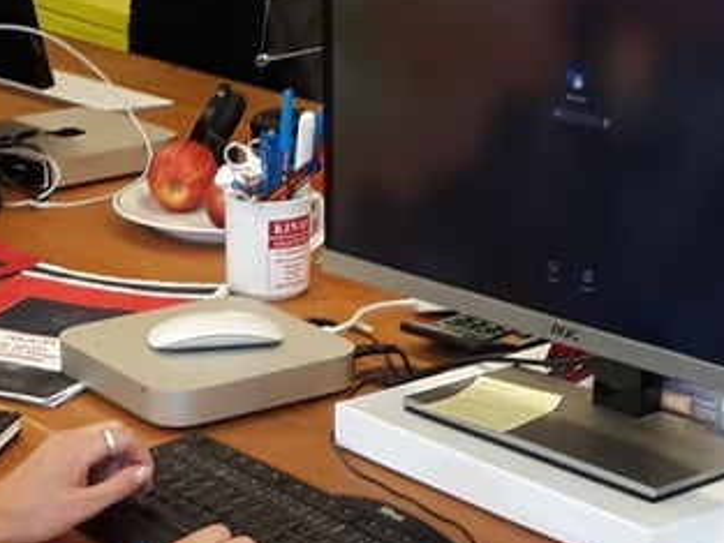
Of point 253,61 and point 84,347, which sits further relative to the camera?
point 253,61

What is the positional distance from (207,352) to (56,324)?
0.75 feet

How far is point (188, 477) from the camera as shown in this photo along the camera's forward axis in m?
1.58

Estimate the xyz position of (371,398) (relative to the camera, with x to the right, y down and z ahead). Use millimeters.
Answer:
(7, 103, 1680)

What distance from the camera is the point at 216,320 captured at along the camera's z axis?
1799mm

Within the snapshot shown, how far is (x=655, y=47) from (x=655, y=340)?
8.5 inches

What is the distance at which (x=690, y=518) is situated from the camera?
1.46 meters

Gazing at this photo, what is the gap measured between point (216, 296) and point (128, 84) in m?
0.97

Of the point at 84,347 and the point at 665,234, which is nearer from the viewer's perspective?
the point at 665,234

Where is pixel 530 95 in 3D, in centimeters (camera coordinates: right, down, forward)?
(12, -13, 154)

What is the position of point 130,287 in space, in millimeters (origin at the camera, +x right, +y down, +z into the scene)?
(-233, 16, 2061)

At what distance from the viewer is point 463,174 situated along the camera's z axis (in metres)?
1.62

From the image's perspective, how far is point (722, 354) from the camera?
1482 millimetres

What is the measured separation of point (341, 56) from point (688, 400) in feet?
1.29

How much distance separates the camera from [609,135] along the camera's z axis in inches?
59.0

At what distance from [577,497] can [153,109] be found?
1.40m

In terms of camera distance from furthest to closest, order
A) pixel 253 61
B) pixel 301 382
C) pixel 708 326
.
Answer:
pixel 253 61
pixel 301 382
pixel 708 326

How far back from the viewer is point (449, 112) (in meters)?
1.62

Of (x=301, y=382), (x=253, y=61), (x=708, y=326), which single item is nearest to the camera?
(x=708, y=326)

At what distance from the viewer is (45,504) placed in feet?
4.96

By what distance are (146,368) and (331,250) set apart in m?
0.19

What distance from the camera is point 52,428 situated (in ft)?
5.67

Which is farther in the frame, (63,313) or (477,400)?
(63,313)
